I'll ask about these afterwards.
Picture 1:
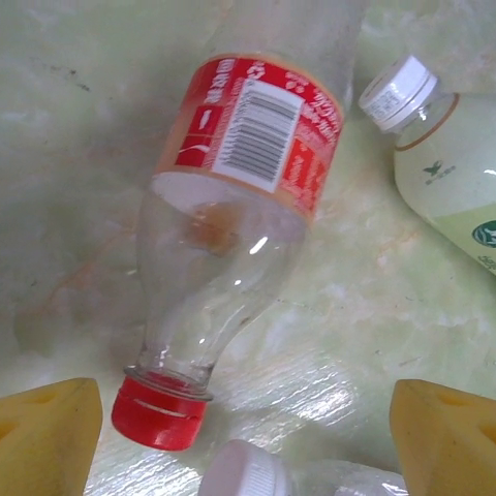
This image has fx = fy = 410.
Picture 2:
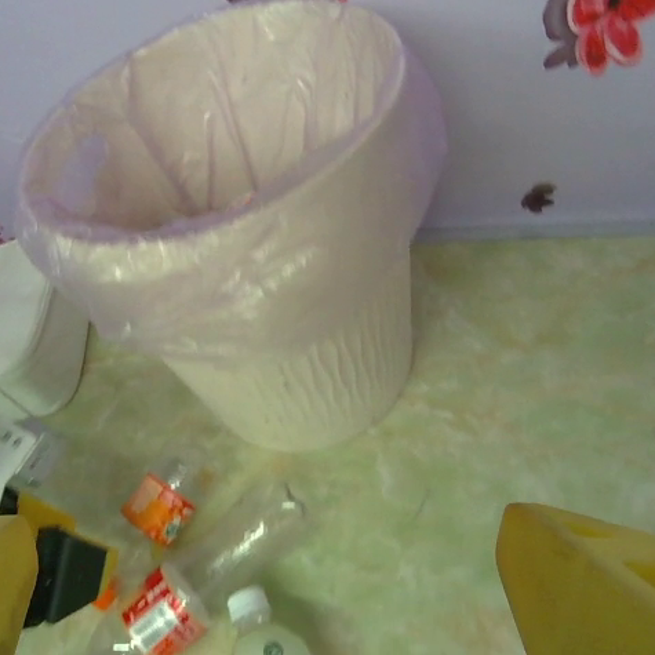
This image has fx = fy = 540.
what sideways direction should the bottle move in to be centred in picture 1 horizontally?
left
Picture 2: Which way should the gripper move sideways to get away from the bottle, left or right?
right
